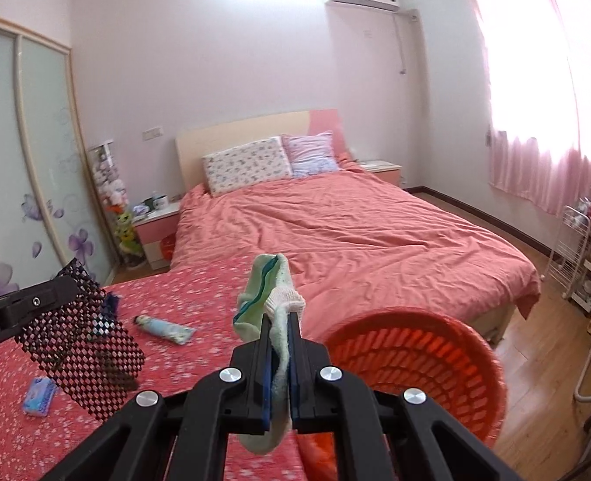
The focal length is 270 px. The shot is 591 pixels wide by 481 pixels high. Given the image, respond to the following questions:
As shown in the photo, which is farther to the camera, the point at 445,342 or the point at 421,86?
the point at 421,86

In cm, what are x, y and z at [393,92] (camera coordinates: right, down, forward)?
(107.5, -160.5, 246.9)

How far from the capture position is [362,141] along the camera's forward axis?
2.589m

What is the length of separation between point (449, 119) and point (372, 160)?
1.008 m

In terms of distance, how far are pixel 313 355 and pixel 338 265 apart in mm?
884

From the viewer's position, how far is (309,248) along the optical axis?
1108 mm

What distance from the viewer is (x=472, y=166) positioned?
2.206 metres

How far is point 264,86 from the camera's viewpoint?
2.113 meters

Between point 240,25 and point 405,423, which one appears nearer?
point 405,423

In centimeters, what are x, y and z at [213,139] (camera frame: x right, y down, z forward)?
(-68.1, -85.7, 208.4)

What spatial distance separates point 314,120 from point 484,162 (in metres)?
1.689

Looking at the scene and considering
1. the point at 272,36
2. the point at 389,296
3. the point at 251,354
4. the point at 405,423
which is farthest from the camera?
the point at 272,36

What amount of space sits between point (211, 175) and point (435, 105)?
244.1 centimetres

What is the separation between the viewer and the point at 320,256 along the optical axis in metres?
1.031

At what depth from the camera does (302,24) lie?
194.4cm

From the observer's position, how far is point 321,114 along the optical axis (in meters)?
2.306

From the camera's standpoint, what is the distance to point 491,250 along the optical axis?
896 mm

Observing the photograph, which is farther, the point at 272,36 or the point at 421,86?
the point at 421,86

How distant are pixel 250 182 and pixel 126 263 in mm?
1375

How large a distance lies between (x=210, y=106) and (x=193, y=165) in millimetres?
544

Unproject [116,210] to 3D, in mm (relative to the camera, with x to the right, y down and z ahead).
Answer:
(-1525, -276, 1929)

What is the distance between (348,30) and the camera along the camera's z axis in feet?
6.800

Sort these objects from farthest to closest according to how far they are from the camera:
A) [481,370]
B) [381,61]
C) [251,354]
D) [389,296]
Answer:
1. [381,61]
2. [389,296]
3. [481,370]
4. [251,354]
